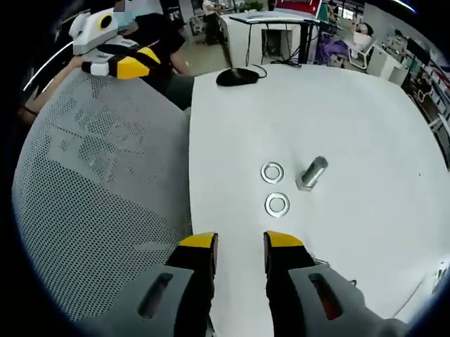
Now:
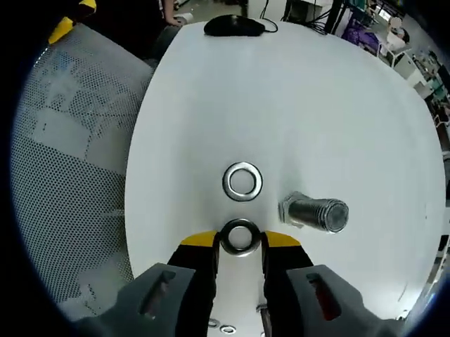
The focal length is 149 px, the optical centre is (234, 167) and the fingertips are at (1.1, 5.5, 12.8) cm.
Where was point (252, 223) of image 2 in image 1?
[282, 194]
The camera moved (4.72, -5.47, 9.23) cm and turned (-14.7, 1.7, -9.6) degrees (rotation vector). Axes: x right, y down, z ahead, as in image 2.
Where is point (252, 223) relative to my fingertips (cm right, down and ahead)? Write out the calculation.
In image 1: (282, 194)
Lens distortion: small
Without the rotation = (282, 194) rotated by (14.7, -1.7, 9.6) degrees = (274, 163)
Shift in y = 163 − 223 = -60 px
Pixels from centre = 163 − 167 = -4 px
Depth = (focal length × move down − pixels from centre × move ahead) ÷ shift = (149 × (-5.47) − (-4) × 9.23) ÷ (-60) = (-815.03 − (-36.92)) ÷ (-60) = -778.11 ÷ (-60) = 13.0 cm
Right of the camera ≈ 1.7 cm
Down from the camera ≈ 5.1 cm
Offset = (right, down, depth) − fingertips = (1.7, 5.1, 13.0) − (1.1, 5.5, 12.8) = (0.6, -0.4, 0.2) cm
If I closed now, would that point be between the fingertips? yes
